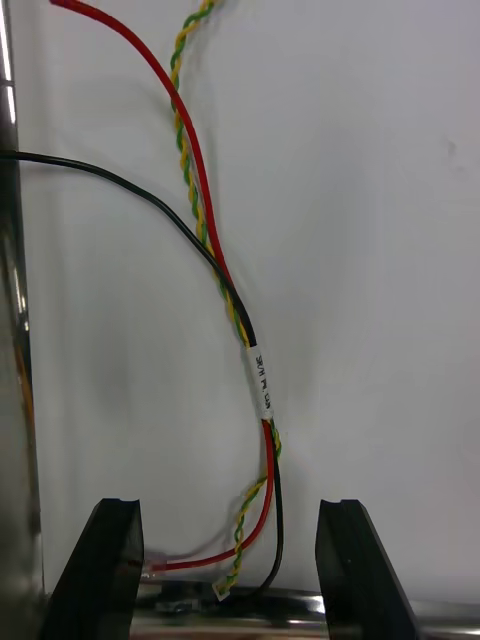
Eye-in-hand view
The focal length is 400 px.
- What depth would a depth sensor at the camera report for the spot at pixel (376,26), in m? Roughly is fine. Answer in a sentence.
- The range from the camera to the spot at pixel (376,26) is 0.10 m.
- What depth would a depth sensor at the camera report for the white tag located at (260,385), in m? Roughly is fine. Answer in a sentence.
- The range from the camera to the white tag located at (260,385) is 0.12 m.
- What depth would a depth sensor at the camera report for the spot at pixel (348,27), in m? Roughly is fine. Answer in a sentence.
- The range from the camera to the spot at pixel (348,27) is 0.10 m.
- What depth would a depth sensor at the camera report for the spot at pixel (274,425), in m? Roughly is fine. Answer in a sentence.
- The range from the camera to the spot at pixel (274,425) is 0.13 m.
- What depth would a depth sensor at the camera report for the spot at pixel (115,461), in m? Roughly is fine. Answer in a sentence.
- The range from the camera to the spot at pixel (115,461) is 0.13 m.
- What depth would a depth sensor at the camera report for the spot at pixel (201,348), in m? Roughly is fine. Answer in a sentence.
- The range from the camera to the spot at pixel (201,348) is 0.12 m.
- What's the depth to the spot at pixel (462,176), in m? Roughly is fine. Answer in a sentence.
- The scene depth at the spot at pixel (462,176) is 0.11 m.
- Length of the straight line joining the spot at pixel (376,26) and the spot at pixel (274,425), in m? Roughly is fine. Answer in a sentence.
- The spot at pixel (274,425) lies at a distance from the spot at pixel (376,26) of about 0.11 m.
